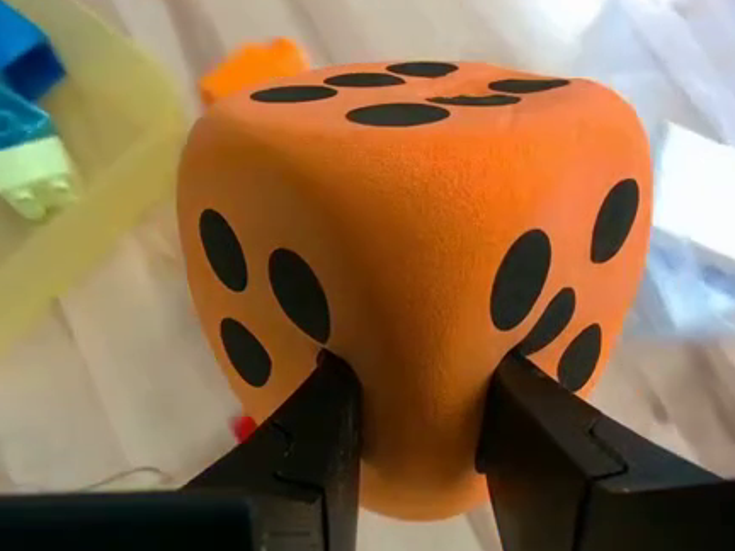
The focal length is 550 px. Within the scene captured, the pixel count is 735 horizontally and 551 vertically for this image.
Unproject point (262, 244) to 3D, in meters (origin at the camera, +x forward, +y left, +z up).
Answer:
(0.096, 0.018, 0.005)

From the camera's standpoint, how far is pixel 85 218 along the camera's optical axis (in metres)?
0.244

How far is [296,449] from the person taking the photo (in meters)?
0.066

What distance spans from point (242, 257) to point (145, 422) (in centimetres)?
19.2

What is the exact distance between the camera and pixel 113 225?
0.887 ft

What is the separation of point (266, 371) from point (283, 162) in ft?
0.161

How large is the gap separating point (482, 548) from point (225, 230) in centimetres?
23.3

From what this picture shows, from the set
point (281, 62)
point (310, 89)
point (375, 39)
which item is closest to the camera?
point (310, 89)

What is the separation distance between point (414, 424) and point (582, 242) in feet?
0.143

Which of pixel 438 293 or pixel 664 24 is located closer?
pixel 438 293

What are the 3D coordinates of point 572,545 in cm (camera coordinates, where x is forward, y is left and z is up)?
(6.3, -2.4, -3.1)

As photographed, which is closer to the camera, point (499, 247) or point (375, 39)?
point (499, 247)

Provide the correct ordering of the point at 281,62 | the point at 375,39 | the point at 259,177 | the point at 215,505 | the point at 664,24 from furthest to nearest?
1. the point at 664,24
2. the point at 375,39
3. the point at 281,62
4. the point at 259,177
5. the point at 215,505

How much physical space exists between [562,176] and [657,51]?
36.5 centimetres

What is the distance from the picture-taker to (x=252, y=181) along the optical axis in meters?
0.090

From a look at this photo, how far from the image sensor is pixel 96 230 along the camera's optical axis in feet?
0.850

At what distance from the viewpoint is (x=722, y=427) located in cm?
30.7

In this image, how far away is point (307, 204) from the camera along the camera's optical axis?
8.3cm

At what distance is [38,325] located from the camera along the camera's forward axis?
0.873ft

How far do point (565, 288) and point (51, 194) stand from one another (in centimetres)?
24.8

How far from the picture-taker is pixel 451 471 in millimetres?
94

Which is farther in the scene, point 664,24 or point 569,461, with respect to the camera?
point 664,24

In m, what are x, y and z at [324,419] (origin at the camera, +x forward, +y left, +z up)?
(0.075, 0.006, -0.019)
